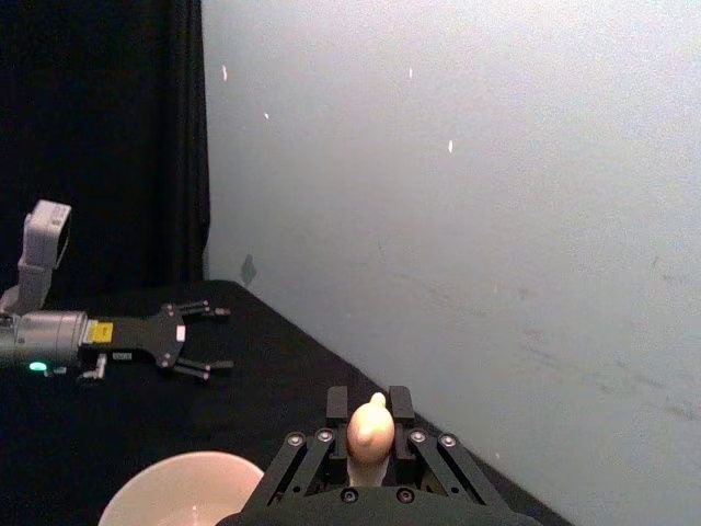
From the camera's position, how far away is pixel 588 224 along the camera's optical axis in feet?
1.334

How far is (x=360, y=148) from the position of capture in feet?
2.065

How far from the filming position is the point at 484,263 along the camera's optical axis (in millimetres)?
497

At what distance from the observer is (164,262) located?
3.503 feet

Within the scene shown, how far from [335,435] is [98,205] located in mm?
987

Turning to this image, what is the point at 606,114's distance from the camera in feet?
1.259

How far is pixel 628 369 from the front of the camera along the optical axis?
0.395m

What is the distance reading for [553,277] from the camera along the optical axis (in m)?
0.438

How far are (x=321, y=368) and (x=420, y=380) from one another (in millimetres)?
160

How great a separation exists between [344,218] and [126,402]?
0.393 meters

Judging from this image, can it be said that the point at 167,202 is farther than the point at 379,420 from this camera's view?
Yes

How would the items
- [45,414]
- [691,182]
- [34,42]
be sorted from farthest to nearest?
[34,42] → [45,414] → [691,182]

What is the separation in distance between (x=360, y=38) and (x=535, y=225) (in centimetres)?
36.3

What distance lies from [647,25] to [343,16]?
1.332 feet

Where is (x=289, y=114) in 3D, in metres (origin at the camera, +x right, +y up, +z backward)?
(-0.103, 0.262, -0.758)

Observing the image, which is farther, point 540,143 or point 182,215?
point 182,215

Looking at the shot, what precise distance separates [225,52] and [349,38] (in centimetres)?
40.8

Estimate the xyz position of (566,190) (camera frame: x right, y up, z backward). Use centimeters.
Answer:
(21.3, 7.1, -41.8)

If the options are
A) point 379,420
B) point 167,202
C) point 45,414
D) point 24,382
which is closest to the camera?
point 379,420

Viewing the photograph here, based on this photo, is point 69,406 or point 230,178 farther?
point 230,178

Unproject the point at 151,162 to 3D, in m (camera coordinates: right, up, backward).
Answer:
(-0.454, 0.233, -0.992)

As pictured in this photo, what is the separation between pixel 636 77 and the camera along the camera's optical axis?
0.363 meters

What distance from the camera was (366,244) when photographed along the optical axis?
2.117ft
